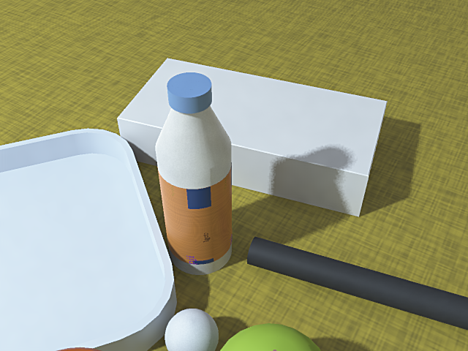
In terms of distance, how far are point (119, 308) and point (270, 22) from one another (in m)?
0.506

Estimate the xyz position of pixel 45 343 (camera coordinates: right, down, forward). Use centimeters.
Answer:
(-14.5, 12.9, 40.9)

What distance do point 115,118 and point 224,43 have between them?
0.211 meters

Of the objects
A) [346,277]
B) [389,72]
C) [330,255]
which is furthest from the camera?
[389,72]

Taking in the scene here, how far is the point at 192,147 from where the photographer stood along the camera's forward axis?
1.207 ft

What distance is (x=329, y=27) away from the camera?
77.3 centimetres

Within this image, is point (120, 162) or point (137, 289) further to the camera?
point (120, 162)

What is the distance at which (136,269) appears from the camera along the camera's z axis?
0.460 m

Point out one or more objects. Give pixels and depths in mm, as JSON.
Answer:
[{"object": "bottle", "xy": [195, 178], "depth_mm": 379}]

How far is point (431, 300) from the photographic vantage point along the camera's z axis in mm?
413

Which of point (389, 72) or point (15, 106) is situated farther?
point (389, 72)

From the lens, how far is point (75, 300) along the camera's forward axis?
437mm

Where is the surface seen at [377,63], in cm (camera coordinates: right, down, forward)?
(19.0, -14.8, 70.3)

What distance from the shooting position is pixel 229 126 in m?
0.519

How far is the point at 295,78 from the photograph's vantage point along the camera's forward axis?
67.7cm

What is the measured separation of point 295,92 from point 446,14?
0.382 meters

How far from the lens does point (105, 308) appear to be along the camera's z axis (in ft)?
1.417

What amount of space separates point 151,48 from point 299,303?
43.7 cm
